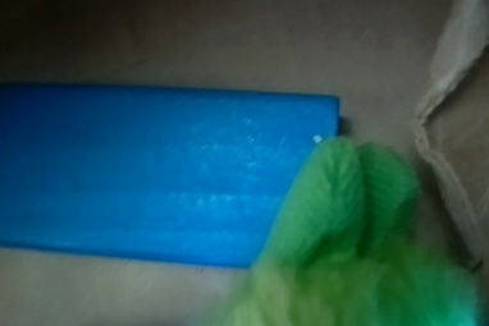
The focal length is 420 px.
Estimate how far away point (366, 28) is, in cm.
8.1
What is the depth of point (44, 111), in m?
0.071
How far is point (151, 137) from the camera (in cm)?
6.9
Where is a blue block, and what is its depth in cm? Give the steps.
Pixel: (133, 173)
Endpoints: (156, 259), (164, 89)
Size in pixels = √((164 - 156)² + (259 - 89)²) = 170 px
True size ≈ 2.8 cm
Distance from the camera = focal length × true size / size in pixels = 420 × 2.8 / 170 = 6.9 cm
